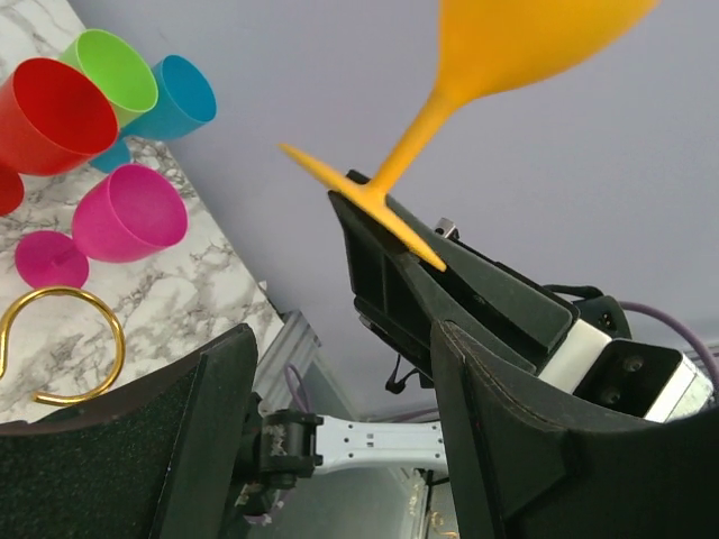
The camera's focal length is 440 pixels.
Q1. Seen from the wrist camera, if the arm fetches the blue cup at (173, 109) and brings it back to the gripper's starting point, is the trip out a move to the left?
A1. yes

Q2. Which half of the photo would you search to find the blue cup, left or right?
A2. left

